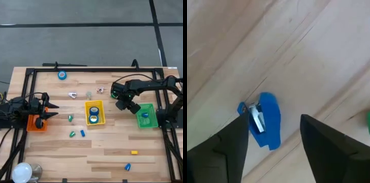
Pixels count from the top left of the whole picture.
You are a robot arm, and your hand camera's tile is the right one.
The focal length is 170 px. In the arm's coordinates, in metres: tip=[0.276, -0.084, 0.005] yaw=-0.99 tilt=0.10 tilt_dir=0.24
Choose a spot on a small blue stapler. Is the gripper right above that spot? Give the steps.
Small blue stapler: pixel (264, 121)
Going straight down, the gripper lands at: (274, 118)
Gap right in the picture ~ -0.006 m
Gap up in the picture ~ -0.002 m
Picture right, in the arm's axes = (cos(yaw), sin(yaw)) = (cos(-0.99), sin(-0.99)) = (0.549, -0.836)
Picture up, in the arm's axes = (-sin(yaw), cos(yaw)) = (0.836, 0.549)
Move = gap right * picture right + gap up * picture up = -0.006 * (0.549, -0.836) + (-0.002) * (0.836, 0.549) = (-0.005, 0.004) m
Goal = tip + move = (0.276, -0.084) + (-0.005, 0.004) = (0.271, -0.080) m
Length of the move = sqrt((-0.005)**2 + 0.004**2) = 0.006 m
Lined up (within 0.02 m)? 0.006 < 0.02, so yes
